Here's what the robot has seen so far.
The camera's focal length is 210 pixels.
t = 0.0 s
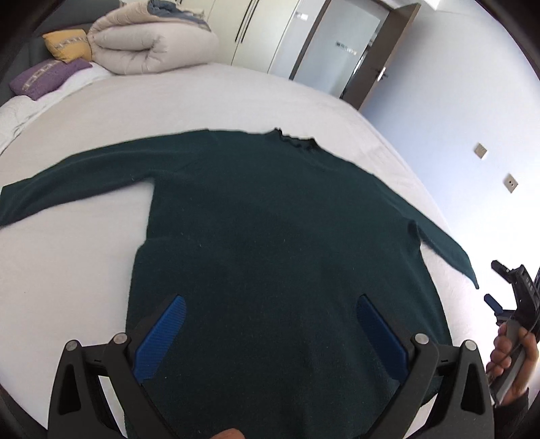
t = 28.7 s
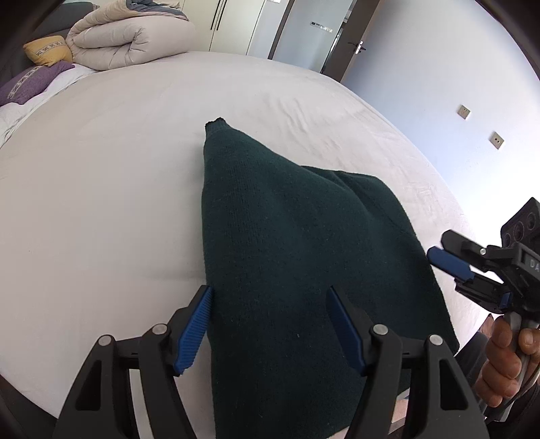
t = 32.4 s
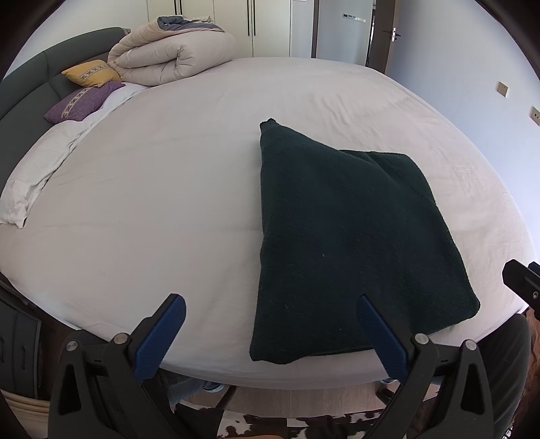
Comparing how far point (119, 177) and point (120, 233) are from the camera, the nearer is point (120, 233).
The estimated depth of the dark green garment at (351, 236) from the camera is 17.5 cm.
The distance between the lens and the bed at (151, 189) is 28.2 cm.
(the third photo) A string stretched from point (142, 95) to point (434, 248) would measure 120.5 cm.
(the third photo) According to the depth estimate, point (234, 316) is 17.9 cm from the camera.
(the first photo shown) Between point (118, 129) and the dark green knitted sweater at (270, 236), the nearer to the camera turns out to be the dark green knitted sweater at (270, 236).
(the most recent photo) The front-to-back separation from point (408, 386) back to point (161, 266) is 16.6 cm.
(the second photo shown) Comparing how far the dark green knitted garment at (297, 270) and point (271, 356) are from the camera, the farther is the dark green knitted garment at (297, 270).
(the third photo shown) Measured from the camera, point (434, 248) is 16.9 cm away.
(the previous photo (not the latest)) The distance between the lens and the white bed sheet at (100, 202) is 17.0 cm.
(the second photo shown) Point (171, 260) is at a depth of 16.3 cm.
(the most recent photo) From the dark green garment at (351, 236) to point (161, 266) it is 19.8 cm.
